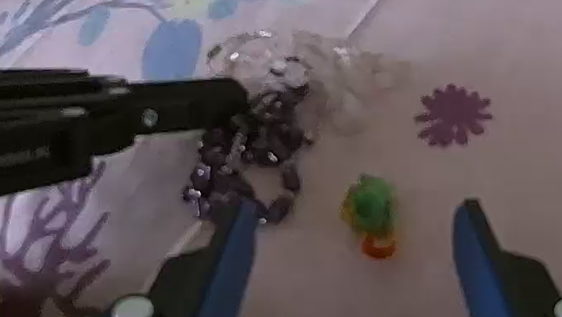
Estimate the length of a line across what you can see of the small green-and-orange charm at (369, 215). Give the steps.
True size ≈ 2.3 cm
Edge pixels: (369, 175), (369, 258)
Size in the image = 258 − 175 = 83 px
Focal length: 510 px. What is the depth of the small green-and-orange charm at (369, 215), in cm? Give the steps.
Distance from the camera = focal length × true size / size in the image = 510 × 2.3 / 83 = 14.1 cm
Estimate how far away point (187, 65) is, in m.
0.23
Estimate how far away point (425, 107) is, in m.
0.17
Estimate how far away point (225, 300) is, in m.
0.09
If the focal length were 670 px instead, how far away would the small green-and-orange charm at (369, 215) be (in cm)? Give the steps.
Distance from the camera = focal length × true size / size in the image = 670 × 2.3 / 83 = 18.6 cm
